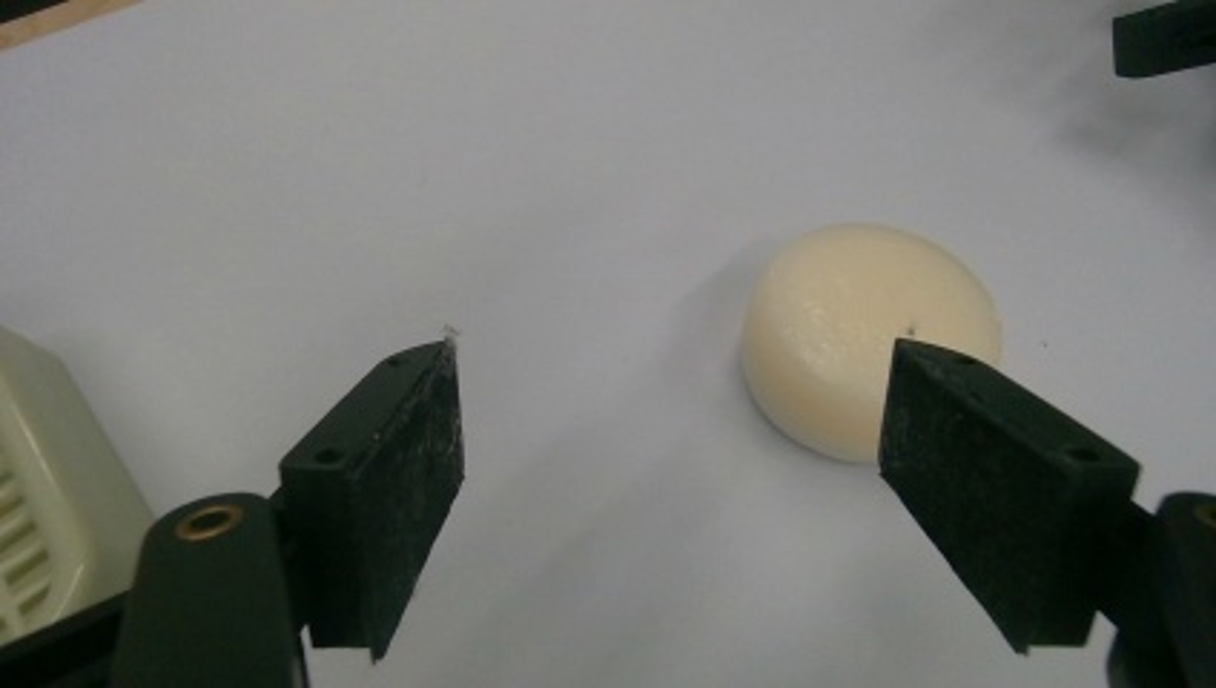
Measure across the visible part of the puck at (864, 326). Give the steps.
Actual size ≈ 6.6 cm
Edge pixels: (761, 408), (950, 259)
Apparent size = √((950 − 761)² + (408 − 259)²) = 241 px
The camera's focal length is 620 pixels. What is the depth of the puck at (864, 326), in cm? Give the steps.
Distance = focal length × actual size / apparent size = 620 × 6.6 / 241 = 17.0 cm
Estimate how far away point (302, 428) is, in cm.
18.1
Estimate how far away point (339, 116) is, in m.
0.256
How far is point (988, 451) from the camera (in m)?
0.077
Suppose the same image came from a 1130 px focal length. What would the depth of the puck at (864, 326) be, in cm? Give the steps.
Distance = focal length × actual size / apparent size = 1130 × 6.6 / 241 = 30.9 cm
